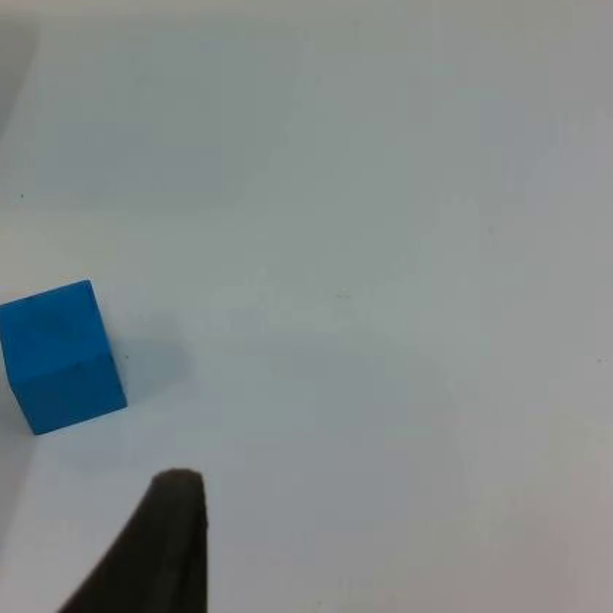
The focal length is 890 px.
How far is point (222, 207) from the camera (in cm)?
54.0
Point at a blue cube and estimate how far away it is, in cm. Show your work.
Position in the image: (62, 372)
Edges: (38, 295), (76, 422)
Size in pixels = √((76 − 38)² + (422 − 295)²) = 133 px
True size ≈ 6.6 cm
Distance = focal length × true size ÷ size in pixels = 890 × 6.6 ÷ 133 = 44.2 cm
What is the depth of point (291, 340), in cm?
47.2
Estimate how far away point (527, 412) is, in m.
0.435
